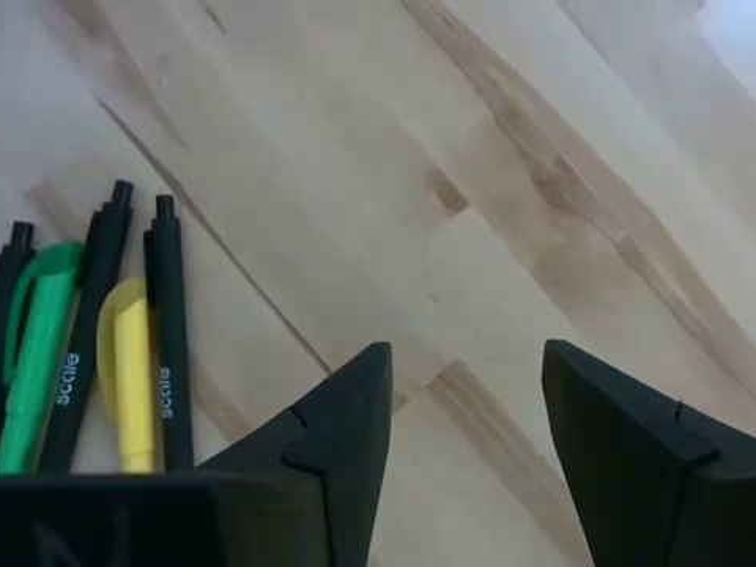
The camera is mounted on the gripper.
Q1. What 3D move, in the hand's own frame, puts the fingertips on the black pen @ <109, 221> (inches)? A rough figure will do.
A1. 5 left, 0 up, 3 forward

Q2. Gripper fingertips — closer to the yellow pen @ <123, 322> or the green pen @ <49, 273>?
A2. yellow pen

